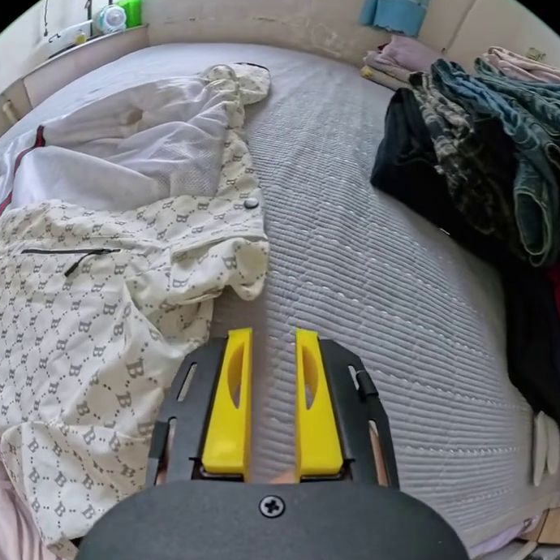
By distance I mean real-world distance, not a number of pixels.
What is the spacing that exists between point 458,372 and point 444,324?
0.213 feet

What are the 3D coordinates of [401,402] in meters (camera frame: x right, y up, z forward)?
(0.124, -0.116, 0.187)

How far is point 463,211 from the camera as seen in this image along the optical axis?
11.55 inches

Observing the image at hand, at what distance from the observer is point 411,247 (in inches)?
11.62

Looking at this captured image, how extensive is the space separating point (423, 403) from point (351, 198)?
281 mm

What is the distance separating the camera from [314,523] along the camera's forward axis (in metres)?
0.03

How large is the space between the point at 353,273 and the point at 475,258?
0.948 feet

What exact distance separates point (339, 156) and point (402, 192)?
12.7 cm

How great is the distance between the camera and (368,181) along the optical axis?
1.161 ft

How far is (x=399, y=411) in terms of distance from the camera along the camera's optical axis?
182 mm

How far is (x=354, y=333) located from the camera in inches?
8.38

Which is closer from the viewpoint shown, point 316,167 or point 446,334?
point 446,334

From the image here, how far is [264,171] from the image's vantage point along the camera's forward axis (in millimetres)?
315

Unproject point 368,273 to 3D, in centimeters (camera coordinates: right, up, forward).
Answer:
(10.2, 1.0, 25.4)

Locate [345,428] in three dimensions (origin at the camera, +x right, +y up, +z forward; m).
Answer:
(0.022, -0.046, 0.061)

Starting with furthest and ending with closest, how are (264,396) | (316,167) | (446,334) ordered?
(316,167) → (446,334) → (264,396)

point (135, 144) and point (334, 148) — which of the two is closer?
point (135, 144)

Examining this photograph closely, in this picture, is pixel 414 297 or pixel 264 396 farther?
pixel 414 297

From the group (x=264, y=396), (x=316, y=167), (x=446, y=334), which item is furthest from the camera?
(x=316, y=167)

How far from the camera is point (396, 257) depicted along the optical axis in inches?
10.95

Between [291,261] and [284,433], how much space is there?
0.17 metres

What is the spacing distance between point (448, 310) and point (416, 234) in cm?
12.4

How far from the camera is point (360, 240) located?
0.915 ft
